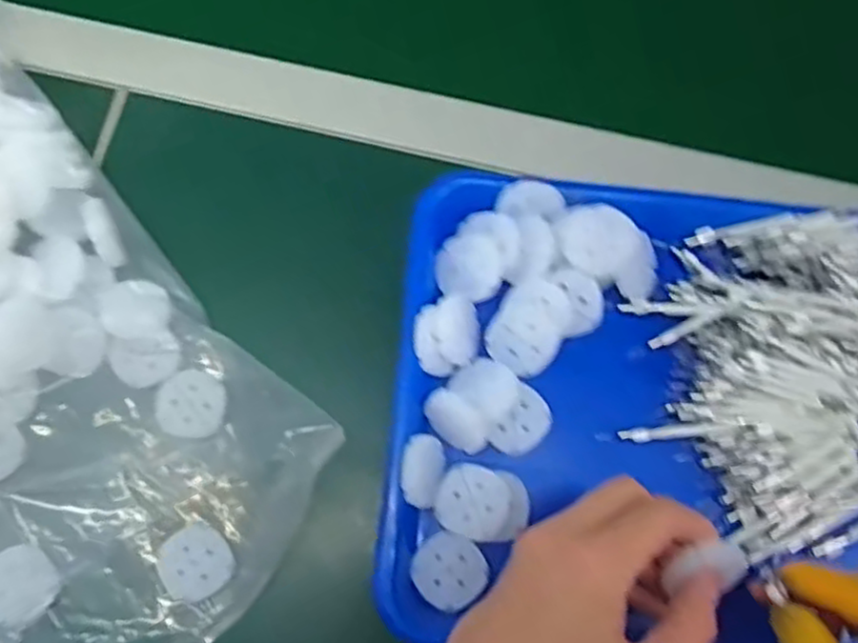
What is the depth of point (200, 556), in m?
0.370
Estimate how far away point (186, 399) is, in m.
0.387
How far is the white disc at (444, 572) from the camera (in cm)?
37.0
